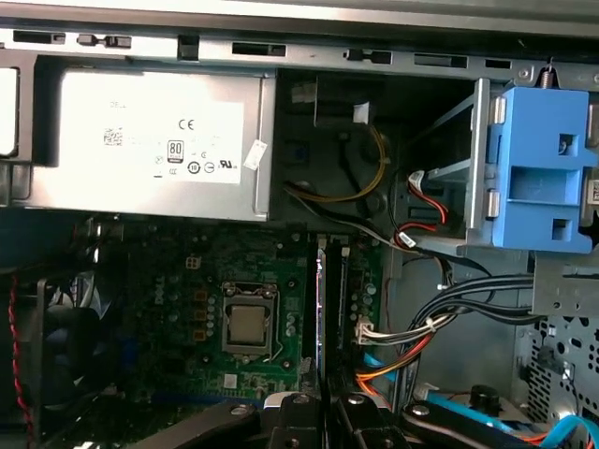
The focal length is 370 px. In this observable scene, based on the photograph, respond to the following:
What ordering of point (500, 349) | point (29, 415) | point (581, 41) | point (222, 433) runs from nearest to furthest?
point (222, 433) < point (581, 41) < point (29, 415) < point (500, 349)

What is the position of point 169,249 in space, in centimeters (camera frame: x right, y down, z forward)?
(-11.8, 1.8, 34.1)

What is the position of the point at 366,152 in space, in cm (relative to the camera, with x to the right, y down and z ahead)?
(6.4, -7.2, 34.6)

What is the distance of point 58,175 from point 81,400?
156mm

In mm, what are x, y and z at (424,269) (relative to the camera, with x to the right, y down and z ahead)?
(120, 38, 353)

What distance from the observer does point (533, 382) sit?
0.341 m

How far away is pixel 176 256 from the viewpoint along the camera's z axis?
0.341 meters

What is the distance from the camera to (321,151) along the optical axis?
347 millimetres

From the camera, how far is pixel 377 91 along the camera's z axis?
0.644 ft

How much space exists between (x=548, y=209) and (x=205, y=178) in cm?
17.5

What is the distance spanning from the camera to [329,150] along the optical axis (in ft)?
1.139

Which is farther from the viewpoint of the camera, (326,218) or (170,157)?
(326,218)

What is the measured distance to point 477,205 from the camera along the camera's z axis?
0.188 metres

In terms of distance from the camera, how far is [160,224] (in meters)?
0.340

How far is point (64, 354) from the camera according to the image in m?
0.228

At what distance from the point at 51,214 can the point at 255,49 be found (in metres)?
0.168

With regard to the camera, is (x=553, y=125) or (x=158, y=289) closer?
(x=553, y=125)

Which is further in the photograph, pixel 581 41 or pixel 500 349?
pixel 500 349

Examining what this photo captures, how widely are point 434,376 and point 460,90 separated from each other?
0.909ft

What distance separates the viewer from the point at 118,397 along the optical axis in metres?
0.337

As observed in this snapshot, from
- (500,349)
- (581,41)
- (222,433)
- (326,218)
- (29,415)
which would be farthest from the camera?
(500,349)

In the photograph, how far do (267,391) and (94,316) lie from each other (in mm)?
168

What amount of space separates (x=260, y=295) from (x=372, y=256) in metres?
0.107
